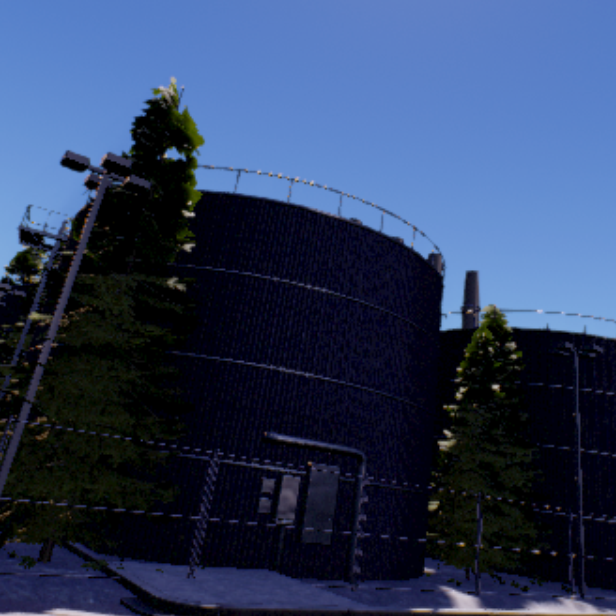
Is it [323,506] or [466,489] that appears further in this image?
[466,489]

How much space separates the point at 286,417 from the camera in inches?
836

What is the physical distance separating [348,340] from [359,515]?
231 inches

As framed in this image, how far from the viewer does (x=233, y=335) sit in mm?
21479

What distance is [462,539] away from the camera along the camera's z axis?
26.2 metres

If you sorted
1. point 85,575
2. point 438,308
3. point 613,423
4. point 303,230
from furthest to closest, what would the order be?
1. point 613,423
2. point 438,308
3. point 303,230
4. point 85,575

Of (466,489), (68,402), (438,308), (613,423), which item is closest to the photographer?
(68,402)

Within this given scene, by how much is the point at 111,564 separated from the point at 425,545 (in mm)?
13895

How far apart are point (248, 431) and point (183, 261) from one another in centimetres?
640

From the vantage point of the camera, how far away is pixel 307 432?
21.4 meters

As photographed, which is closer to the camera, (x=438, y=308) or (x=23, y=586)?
(x=23, y=586)

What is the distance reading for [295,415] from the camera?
21349 mm

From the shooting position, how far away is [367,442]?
2254 centimetres

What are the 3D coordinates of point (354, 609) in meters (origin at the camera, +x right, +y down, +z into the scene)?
(1.17, 6.82, 15.38)

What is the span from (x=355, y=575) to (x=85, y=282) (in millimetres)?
11691

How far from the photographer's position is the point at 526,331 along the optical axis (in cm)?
3417

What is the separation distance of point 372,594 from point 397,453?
5425 mm

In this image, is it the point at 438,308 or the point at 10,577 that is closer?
the point at 10,577

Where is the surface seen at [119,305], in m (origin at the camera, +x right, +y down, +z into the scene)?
(-5.36, -0.23, 18.02)

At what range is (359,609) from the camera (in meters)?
15.5

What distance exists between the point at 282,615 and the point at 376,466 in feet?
29.2

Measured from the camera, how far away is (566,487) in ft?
104

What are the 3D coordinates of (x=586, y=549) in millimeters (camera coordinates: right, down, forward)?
(13762, 11479, 30867)
